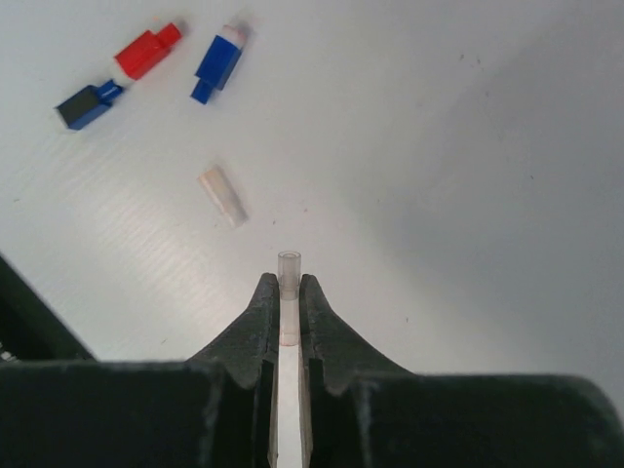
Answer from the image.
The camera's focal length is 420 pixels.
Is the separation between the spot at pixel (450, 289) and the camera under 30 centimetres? Yes
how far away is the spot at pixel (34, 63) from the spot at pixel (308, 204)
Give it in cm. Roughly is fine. As the crow flies, the spot at pixel (308, 204) to the spot at pixel (34, 63) is 17 centimetres.
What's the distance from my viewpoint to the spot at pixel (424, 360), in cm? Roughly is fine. Along the camera's viewing axis, the spot at pixel (424, 360) is 23 centimetres out.
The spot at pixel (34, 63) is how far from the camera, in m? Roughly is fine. The spot at pixel (34, 63) is at a depth of 0.23 metres.
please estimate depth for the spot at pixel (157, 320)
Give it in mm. The distance from the camera to the spot at pixel (157, 320) is 238 millimetres.
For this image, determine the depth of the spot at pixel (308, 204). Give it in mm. Looking through the camera, the spot at pixel (308, 204) is about 223 millimetres away.
